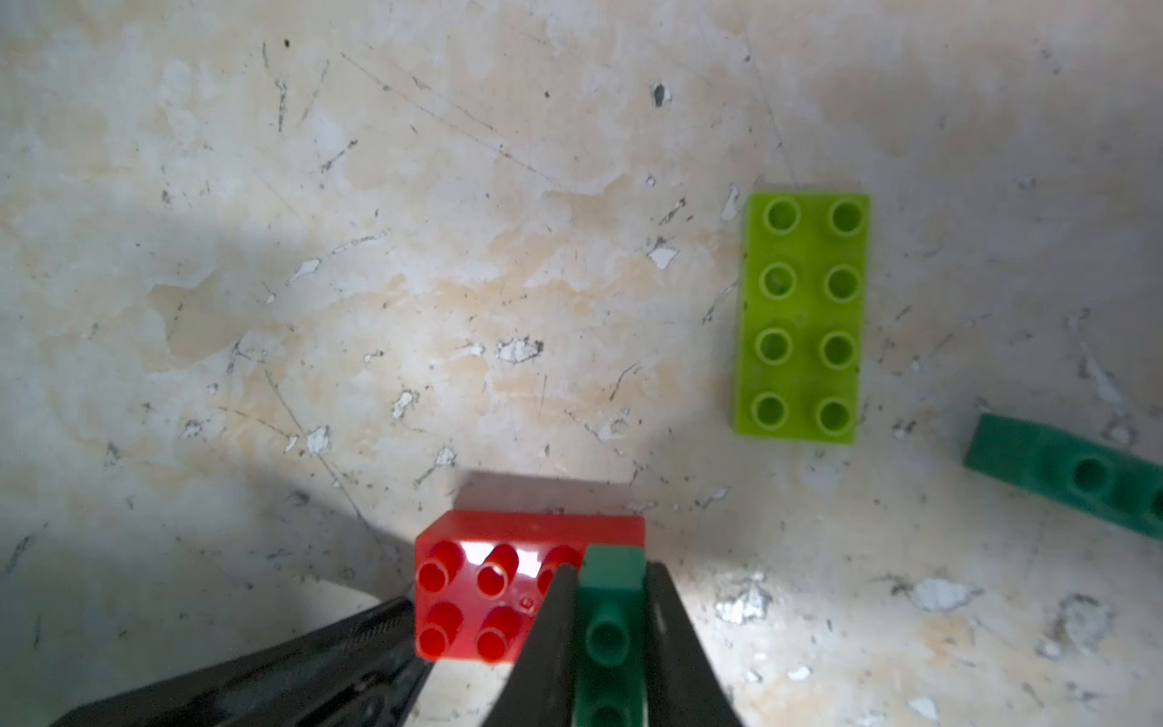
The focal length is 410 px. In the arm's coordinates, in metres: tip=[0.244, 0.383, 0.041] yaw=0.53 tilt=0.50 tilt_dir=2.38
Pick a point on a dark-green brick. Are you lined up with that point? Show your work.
Dark-green brick: pixel (611, 630)
Where the gripper would land: (602, 586)
Gap right in the picture ≈ 0.004 m
Gap up in the picture ≈ 0.000 m
Picture right, in the arm's axes = (cos(yaw), sin(yaw)) = (cos(0.53), sin(0.53)) = (0.863, 0.506)
Picture up, in the arm's axes = (-sin(yaw), cos(yaw)) = (-0.506, 0.863)
Move = gap right * picture right + gap up * picture up = 0.004 * (0.863, 0.506) + 0.000 * (-0.506, 0.863) = (0.003, 0.002) m
Target = tip + move = (0.244, 0.383) + (0.003, 0.002) = (0.247, 0.385) m
Length of the move = sqrt(0.003^2 + 0.002^2) = 0.004 m
Lined up (within 0.02 m)? 0.004 < 0.02, so yes
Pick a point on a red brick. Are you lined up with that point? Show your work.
Red brick: pixel (478, 589)
Where the gripper would land: (602, 586)
Gap right in the picture ≈ -0.033 m
Gap up in the picture ≈ -0.007 m
Picture right, in the arm's axes = (cos(yaw), sin(yaw)) = (cos(0.53), sin(0.53)) = (0.863, 0.506)
Picture up, in the arm's axes = (-sin(yaw), cos(yaw)) = (-0.506, 0.863)
Move = gap right * picture right + gap up * picture up = -0.033 * (0.863, 0.506) + (-0.007) * (-0.506, 0.863) = (-0.025, -0.023) m
Target = tip + move = (0.244, 0.383) + (-0.025, -0.023) = (0.219, 0.360) m
Length of the move = sqrt((-0.025)^2 + (-0.023)^2) = 0.034 m
Lined up (within 0.02 m)? 0.034 >= 0.02, so no
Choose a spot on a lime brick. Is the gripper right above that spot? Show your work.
Lime brick: pixel (801, 314)
Where the gripper would land: (602, 586)
Gap right in the picture ≈ 0.049 m
Gap up in the picture ≈ 0.060 m
Picture right, in the arm's axes = (cos(yaw), sin(yaw)) = (cos(0.53), sin(0.53)) = (0.863, 0.506)
Picture up, in the arm's axes = (-sin(yaw), cos(yaw)) = (-0.506, 0.863)
Move = gap right * picture right + gap up * picture up = 0.049 * (0.863, 0.506) + 0.060 * (-0.506, 0.863) = (0.012, 0.077) m
Target = tip + move = (0.244, 0.383) + (0.012, 0.077) = (0.256, 0.460) m
Length of the move = sqrt(0.012^2 + 0.077^2) = 0.078 m
Lined up (within 0.02 m)? 0.078 >= 0.02, so no
